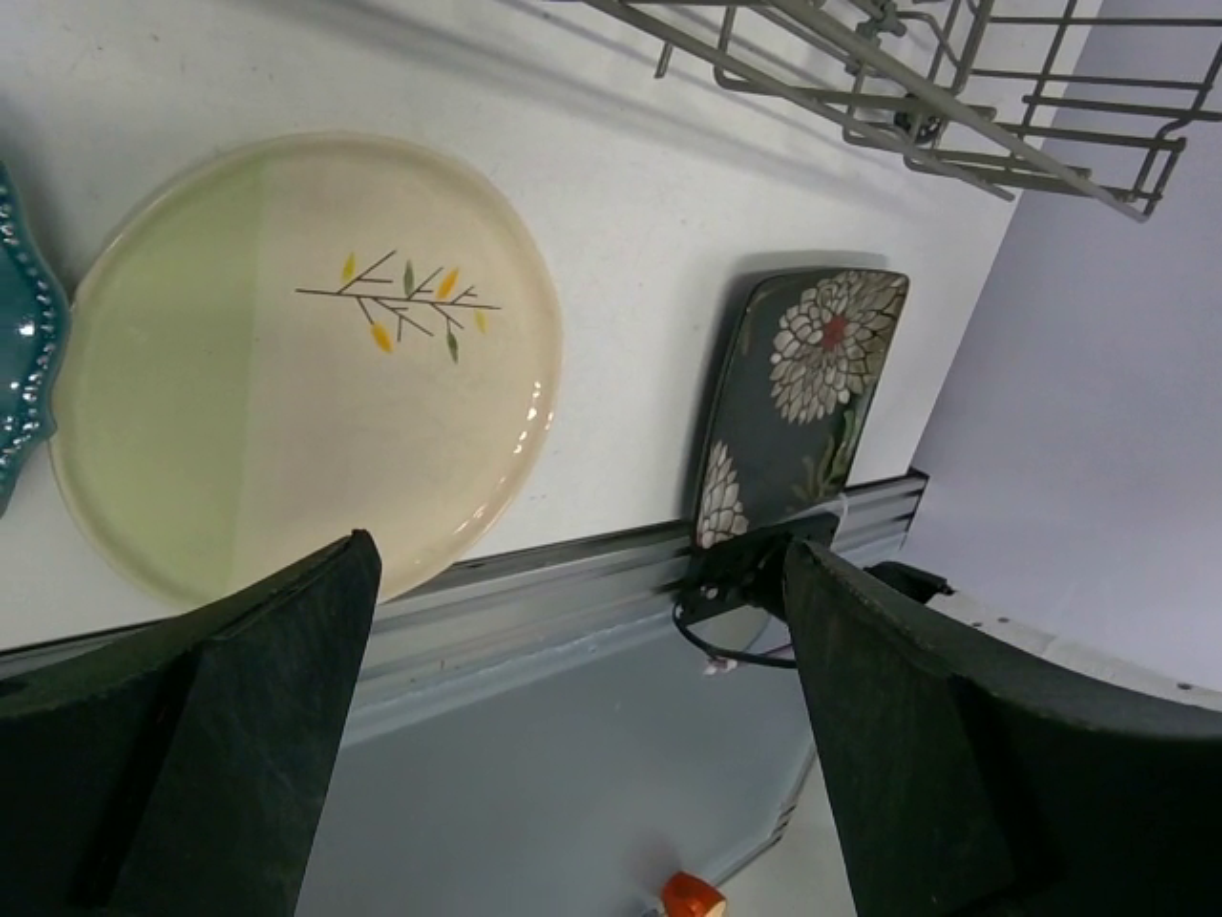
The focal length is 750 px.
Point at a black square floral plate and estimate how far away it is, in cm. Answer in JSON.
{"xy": [816, 329], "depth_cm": 52.2}
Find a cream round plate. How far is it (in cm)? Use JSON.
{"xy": [316, 342], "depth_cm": 29.1}
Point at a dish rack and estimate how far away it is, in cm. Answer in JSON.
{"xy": [936, 58], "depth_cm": 48.0}
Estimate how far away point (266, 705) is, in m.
0.10
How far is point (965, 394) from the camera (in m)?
0.78
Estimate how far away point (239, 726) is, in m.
0.10
